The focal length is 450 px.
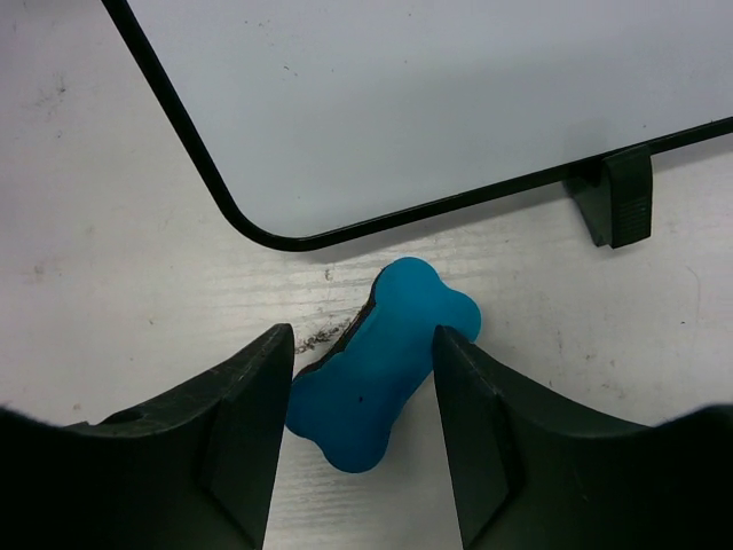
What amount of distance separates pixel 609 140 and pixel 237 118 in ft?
0.373

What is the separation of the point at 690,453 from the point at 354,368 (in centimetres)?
12.0

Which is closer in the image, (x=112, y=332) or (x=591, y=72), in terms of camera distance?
(x=591, y=72)

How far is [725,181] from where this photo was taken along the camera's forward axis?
159 millimetres

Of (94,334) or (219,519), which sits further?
(94,334)

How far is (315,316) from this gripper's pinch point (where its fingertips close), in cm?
3.1

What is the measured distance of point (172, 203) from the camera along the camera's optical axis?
19.1 centimetres

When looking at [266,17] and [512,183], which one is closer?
[266,17]

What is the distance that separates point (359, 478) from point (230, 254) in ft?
0.329

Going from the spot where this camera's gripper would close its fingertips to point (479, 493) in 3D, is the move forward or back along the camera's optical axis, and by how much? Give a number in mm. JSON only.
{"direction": "back", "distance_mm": 59}

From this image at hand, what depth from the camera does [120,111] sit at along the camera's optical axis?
0.654ft

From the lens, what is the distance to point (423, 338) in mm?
152

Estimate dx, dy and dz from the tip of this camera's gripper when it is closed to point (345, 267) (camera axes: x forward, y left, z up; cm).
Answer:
(2.7, 0.4, 2.1)

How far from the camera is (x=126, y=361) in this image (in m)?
0.186

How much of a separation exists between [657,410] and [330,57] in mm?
156

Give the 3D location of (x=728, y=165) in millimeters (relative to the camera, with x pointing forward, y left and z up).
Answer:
(159, -130, 38)

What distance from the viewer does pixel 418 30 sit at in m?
0.114

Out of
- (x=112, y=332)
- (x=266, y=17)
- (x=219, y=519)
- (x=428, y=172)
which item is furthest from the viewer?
(x=112, y=332)

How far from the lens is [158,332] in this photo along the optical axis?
0.608ft

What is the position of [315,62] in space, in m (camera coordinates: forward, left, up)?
(0.118, 0.013, 0.056)

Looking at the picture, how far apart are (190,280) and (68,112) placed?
10.1cm

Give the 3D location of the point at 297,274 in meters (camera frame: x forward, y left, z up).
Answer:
(0.179, 0.026, 0.000)

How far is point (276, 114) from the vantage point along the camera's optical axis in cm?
12.7

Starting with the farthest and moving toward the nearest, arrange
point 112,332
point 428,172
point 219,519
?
point 112,332 → point 428,172 → point 219,519

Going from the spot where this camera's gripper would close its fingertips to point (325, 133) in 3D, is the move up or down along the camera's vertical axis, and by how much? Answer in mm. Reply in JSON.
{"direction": "up", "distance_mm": 60}

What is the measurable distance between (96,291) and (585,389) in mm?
199

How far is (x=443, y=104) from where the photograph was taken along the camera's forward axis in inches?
5.03
